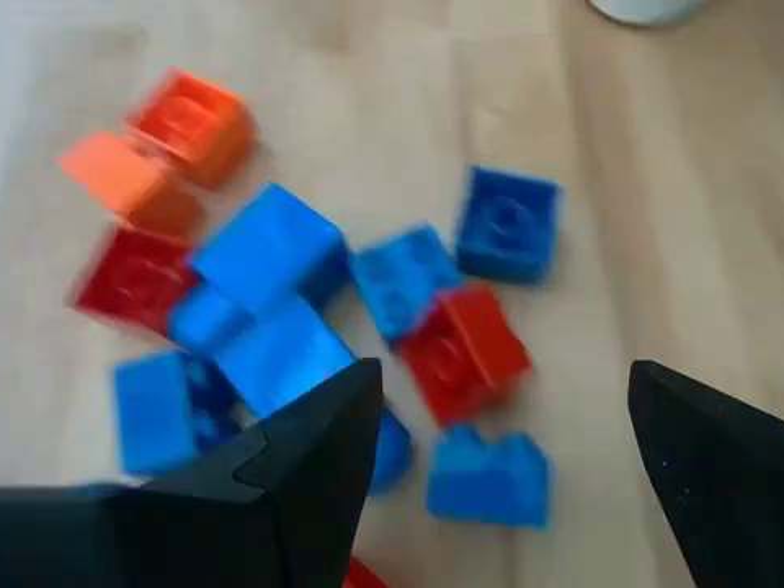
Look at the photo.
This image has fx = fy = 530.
**Along the gripper's forward direction, how far do the fingertips have left to the blue block at [507, 234] in centimetres?**
7.6 cm

